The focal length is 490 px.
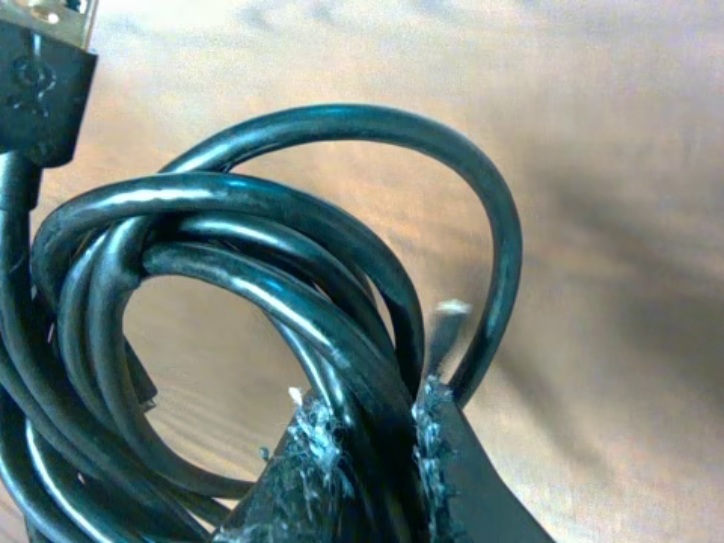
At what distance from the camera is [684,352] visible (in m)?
0.264

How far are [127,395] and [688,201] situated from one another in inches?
12.58

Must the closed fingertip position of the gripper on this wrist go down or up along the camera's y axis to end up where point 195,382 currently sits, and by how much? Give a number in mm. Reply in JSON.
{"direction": "down", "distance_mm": 48}

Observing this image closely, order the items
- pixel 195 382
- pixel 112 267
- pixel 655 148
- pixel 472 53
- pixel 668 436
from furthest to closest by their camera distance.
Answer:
pixel 472 53 → pixel 195 382 → pixel 655 148 → pixel 668 436 → pixel 112 267

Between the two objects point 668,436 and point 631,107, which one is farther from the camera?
point 631,107

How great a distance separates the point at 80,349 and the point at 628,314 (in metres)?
0.278

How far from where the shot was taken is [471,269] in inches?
12.76

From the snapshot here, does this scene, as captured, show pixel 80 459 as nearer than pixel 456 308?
Yes

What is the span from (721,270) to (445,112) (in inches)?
8.46

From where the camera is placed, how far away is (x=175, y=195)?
0.084 m

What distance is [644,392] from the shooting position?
10.36 inches

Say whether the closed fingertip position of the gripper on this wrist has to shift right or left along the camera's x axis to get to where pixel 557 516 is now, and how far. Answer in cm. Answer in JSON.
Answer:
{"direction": "right", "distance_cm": 10.2}

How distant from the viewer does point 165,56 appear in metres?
0.542

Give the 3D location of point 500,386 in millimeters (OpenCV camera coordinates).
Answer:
(82, 68, 290)

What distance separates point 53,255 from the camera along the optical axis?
94 millimetres

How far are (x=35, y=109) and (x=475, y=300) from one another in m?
0.270

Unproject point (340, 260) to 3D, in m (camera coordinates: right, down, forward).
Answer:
(-0.004, -0.002, 0.090)

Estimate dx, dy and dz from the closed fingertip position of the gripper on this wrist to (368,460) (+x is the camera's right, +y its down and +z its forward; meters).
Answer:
(0.001, -0.005, -0.020)

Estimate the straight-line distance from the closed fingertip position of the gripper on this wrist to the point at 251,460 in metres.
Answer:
0.257

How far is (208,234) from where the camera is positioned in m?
0.090

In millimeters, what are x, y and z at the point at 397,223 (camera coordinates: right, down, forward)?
(26, -35, 357)

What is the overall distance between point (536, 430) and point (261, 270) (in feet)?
0.780

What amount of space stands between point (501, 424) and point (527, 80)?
0.252 m

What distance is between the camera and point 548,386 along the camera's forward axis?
0.921 feet

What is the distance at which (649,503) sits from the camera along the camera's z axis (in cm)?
24.4

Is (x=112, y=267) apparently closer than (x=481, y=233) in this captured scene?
Yes

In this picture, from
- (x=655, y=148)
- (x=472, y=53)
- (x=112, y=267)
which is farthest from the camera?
(x=472, y=53)
